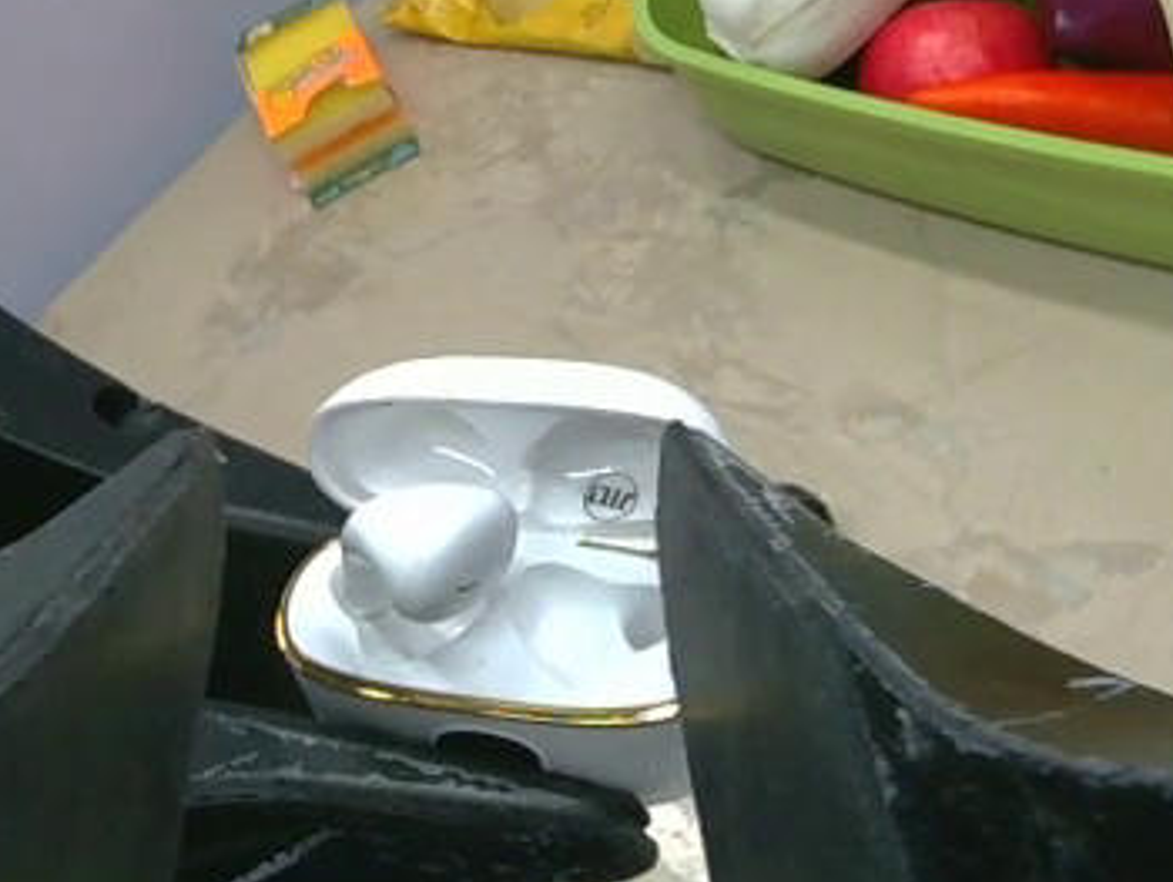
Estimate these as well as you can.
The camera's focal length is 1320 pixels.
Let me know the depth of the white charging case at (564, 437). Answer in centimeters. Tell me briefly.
14.9 centimeters.
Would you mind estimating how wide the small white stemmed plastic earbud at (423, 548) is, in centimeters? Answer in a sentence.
It's about 2.0 centimeters across.
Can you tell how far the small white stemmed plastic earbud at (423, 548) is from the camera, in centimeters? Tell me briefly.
14.7 centimeters from the camera.
